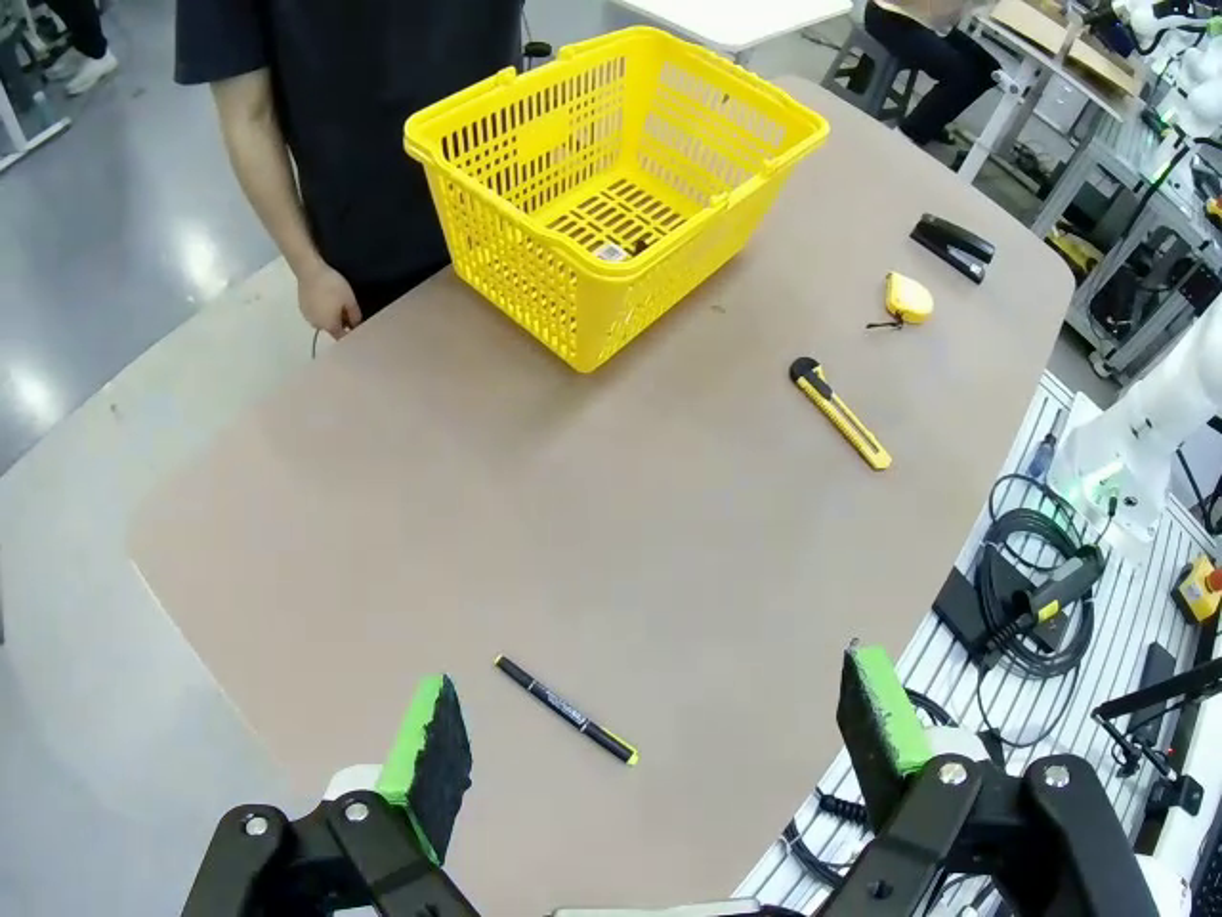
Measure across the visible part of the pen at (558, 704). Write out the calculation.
Actual size ≈ 13.3 cm
Opposite edges: (497, 661), (637, 761)
Size in pixels = √((637 - 497)² + (761 - 661)²) = 172 px
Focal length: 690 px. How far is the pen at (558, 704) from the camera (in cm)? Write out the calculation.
Depth = focal length · actual size / size in pixels = 690 · 13.3 / 172 = 53.4 cm
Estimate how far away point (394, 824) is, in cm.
9.0
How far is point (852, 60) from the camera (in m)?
2.868
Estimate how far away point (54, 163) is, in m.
1.973
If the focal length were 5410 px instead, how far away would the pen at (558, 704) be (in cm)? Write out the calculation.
Depth = focal length · actual size / size in pixels = 5410 · 13.3 / 172 = 418.3 cm
